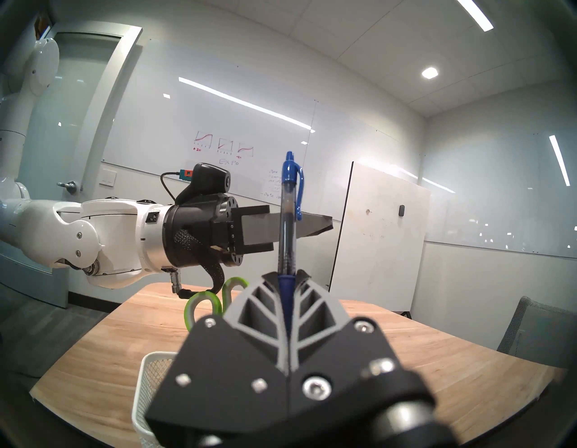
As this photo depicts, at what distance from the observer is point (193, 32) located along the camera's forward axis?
1787 mm

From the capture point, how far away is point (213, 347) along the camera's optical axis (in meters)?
0.07

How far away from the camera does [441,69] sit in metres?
1.99

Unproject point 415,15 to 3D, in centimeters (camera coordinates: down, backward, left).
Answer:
(-176.0, -148.4, -113.9)

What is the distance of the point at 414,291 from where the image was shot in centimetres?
245.5

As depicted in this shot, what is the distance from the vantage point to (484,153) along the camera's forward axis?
209.7cm

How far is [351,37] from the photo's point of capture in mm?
1970

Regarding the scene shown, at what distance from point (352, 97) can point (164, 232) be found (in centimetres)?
280.2

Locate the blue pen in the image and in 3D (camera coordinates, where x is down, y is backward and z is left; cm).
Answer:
[288,219], at (0.1, -13.9, -0.2)

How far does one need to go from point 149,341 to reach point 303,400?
424 mm

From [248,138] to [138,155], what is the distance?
952 mm

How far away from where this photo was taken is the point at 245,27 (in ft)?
6.46

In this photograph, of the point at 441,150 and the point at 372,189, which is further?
the point at 441,150

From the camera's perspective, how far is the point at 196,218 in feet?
0.70

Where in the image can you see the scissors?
[199, 308]

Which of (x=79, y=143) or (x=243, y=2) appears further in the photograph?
(x=243, y=2)

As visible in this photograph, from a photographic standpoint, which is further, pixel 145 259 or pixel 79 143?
pixel 79 143

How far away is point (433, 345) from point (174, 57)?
8.534 feet

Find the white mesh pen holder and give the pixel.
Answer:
(145, 387)

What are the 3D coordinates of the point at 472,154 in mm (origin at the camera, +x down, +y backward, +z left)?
(-735, -2234, -2191)
